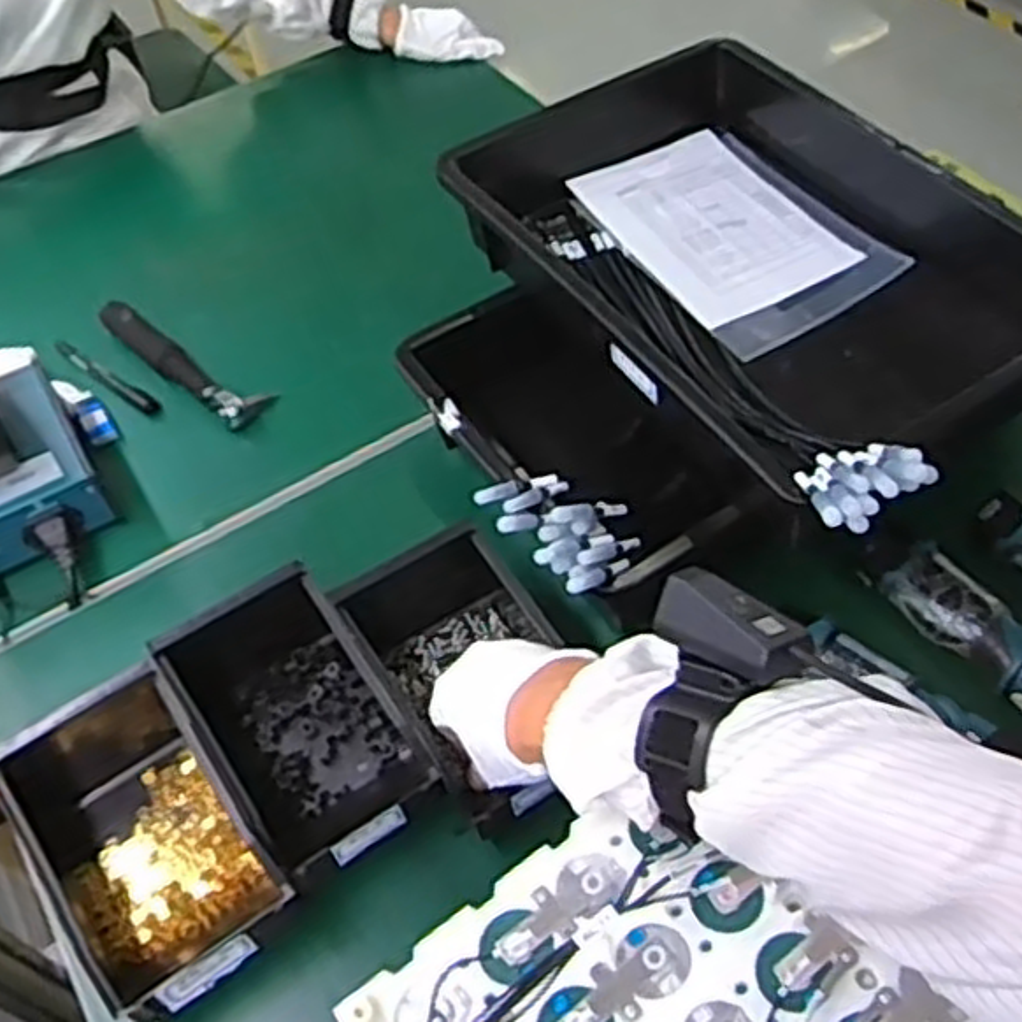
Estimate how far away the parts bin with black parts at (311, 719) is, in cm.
68.0
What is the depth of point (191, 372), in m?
0.915
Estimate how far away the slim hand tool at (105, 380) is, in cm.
92.8
